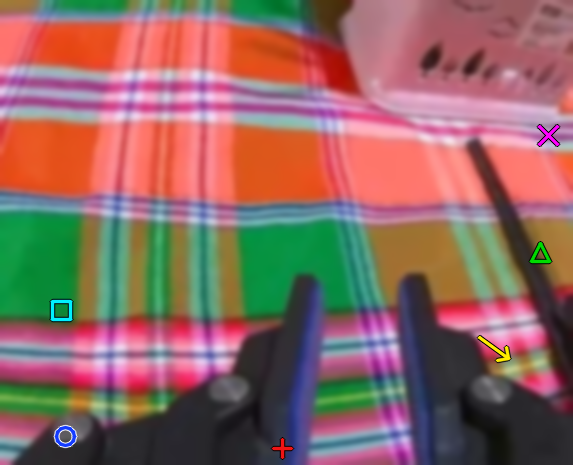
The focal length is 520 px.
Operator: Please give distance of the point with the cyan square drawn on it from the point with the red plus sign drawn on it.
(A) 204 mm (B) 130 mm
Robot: (B) 130 mm
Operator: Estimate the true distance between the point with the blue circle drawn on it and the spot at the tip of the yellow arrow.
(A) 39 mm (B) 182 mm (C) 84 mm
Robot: (B) 182 mm
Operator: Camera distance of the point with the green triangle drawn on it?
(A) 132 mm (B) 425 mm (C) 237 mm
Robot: (C) 237 mm
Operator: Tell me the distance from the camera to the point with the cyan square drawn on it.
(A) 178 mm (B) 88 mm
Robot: (A) 178 mm
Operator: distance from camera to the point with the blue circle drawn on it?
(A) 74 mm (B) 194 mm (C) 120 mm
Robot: (A) 74 mm
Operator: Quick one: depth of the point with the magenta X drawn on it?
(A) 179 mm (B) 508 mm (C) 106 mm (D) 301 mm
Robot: (D) 301 mm
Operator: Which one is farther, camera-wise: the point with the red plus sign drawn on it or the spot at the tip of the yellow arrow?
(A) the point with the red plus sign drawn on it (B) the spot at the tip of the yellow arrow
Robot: (B) the spot at the tip of the yellow arrow
